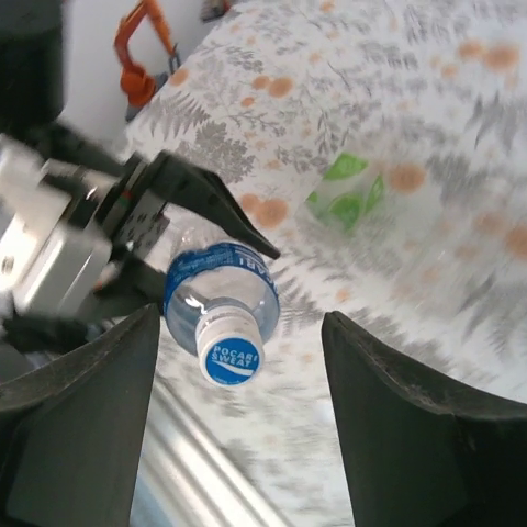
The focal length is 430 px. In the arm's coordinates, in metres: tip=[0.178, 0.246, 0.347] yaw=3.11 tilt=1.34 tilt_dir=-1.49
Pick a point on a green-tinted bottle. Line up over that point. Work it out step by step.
Green-tinted bottle: at (345, 195)
Spot straight below the gripper: (388, 417)
Error right in the image ≈ -0.007 m
Error up in the image ≈ 0.226 m
Image right, in the arm's axes = (cos(yaw), sin(yaw)) = (cos(3.11), sin(3.11)) = (-1.000, 0.032)
Image up, in the arm's axes = (-sin(yaw), cos(yaw)) = (-0.032, -1.000)
Move = error right × image right + error up × image up = -0.007 × (-1.000, 0.032) + 0.226 × (-0.032, -1.000) = (0.000, -0.226) m
Target = tip + move = (0.178, 0.246) + (0.000, -0.226) = (0.178, 0.020) m
Length of the move = √(0.000² + (-0.226)²) = 0.226 m
Lined up before moving (within 0.02 m)? 0.226 ≥ 0.02, so no
